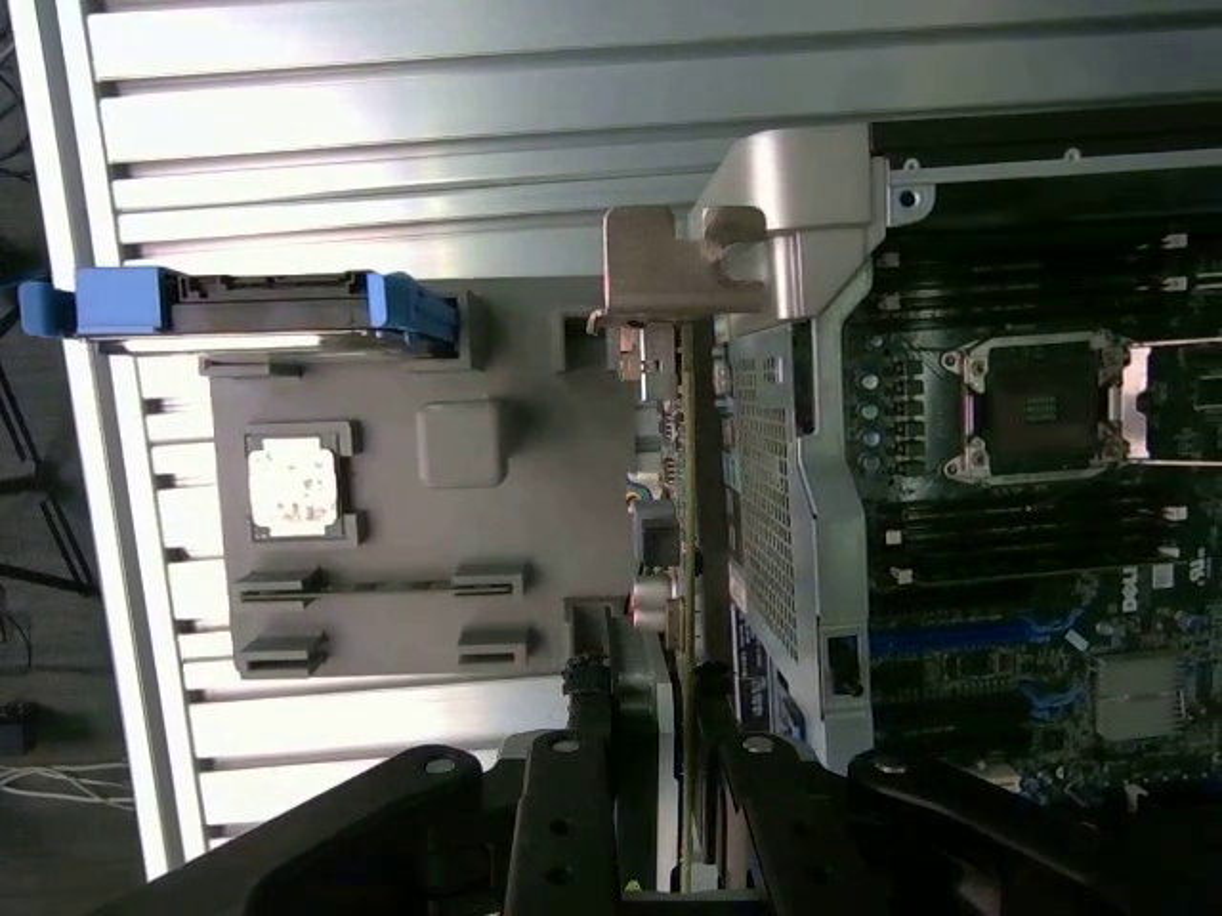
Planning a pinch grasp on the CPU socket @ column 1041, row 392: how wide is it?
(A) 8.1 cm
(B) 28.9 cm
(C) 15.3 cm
A
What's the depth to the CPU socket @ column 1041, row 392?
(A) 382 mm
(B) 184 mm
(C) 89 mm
A
